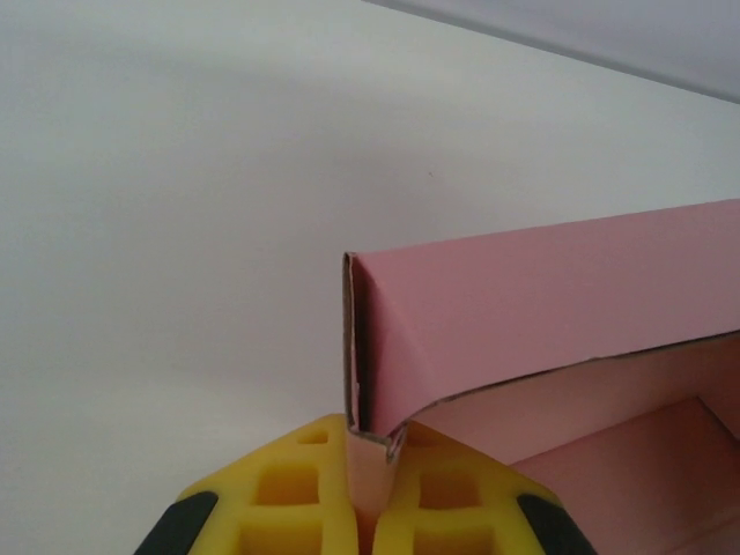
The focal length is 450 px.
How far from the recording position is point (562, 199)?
1.155 feet

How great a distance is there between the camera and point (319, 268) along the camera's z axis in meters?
0.261

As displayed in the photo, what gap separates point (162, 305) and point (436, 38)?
30.9 cm

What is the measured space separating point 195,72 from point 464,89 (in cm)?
20.4

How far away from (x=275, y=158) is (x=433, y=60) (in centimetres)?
17.3

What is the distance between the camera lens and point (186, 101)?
276mm

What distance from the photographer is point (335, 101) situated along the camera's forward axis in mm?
315

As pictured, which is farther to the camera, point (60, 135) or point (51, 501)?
point (60, 135)

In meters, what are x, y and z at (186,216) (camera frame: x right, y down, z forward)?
(-0.098, -0.033, 0.247)

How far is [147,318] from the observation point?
22.1cm

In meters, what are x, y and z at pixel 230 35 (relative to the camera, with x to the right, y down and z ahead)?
(-0.092, -0.165, 0.307)

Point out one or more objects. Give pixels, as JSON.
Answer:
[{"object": "paper box", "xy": [555, 301]}]

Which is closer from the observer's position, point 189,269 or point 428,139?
point 189,269

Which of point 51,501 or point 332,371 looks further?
point 332,371

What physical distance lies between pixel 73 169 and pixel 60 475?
151 mm

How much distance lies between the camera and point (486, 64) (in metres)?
0.387

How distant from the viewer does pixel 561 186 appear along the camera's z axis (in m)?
0.357

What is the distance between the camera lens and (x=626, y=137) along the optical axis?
414 mm
